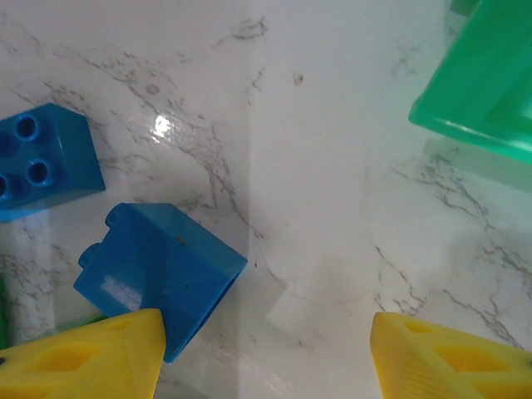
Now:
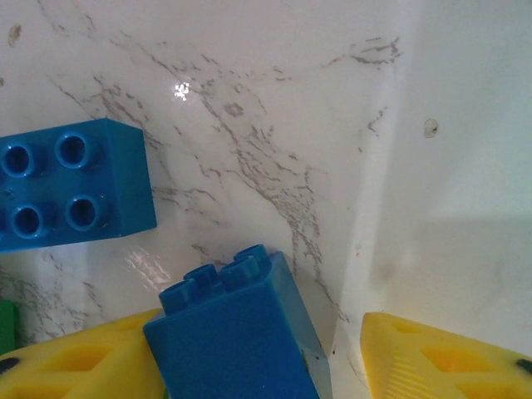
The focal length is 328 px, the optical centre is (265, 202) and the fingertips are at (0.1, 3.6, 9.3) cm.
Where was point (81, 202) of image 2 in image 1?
[37, 165]
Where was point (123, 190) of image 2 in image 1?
[69, 155]
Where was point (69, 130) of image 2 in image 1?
[23, 113]
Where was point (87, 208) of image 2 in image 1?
[42, 170]
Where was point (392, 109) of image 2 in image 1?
[268, 69]
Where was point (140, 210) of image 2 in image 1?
[87, 173]
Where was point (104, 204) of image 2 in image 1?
[54, 164]
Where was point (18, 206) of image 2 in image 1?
out of view
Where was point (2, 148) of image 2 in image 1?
out of view
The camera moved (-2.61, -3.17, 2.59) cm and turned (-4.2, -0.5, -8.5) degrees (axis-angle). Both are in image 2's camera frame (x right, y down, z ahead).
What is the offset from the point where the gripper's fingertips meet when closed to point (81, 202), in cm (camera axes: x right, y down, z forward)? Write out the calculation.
In image 1: (37, 165)
Lens distortion: small
Without the rotation = (37, 165) rotated by (4.2, 0.5, 8.5) degrees = (48, 107)
Disparity in y = 107 - 202 = -95 px
Pixels from centre = 107 - 202 = -95 px
Depth = (focal length · move down - pixels from centre · move ahead) / disparity = (328 · (-3.17) - (-95) · 2.59) / (-95) = (-1039.76 - (-246.05)) / (-95) = -793.71 / (-95) = 8.4 cm
Right of the camera = (x - centre x) · depth / focal length = (81 - 265) · 8.4 / 328 = -4.7 cm
Down from the camera = (y - centre y) · depth / focal length = (202 - 202) · 8.4 / 328 = 0.0 cm
Offset = (right, down, depth) - fingertips = (-4.7, 0.0, 8.4) - (0.1, 3.6, 9.3) = (-4.8, -3.6, -0.9) cm
Is that point where the fingertips would close? no
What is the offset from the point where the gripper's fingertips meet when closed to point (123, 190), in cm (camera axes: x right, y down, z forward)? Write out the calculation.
In image 1: (69, 155)
Lens distortion: small
Without the rotation = (69, 155) rotated by (4.2, 0.5, 8.5) degrees = (81, 102)
Disparity in y = 102 - 190 = -88 px
Pixels from centre = 102 - 202 = -100 px
Depth = (focal length · move down - pixels from centre · move ahead) / disparity = (328 · (-3.17) - (-100) · 2.59) / (-88) = (-1039.76 - (-259)) / (-88) = -780.76 / (-88) = 8.9 cm
Right of the camera = (x - centre x) · depth / focal length = (123 - 265) · 8.9 / 328 = -3.9 cm
Down from the camera = (y - centre y) · depth / focal length = (190 - 202) · 8.9 / 328 = -0.3 cm
Offset = (right, down, depth) - fingertips = (-3.9, -0.3, 8.9) - (0.1, 3.6, 9.3) = (-4.0, -3.9, -0.4) cm
Is that point where the fingertips would close? no
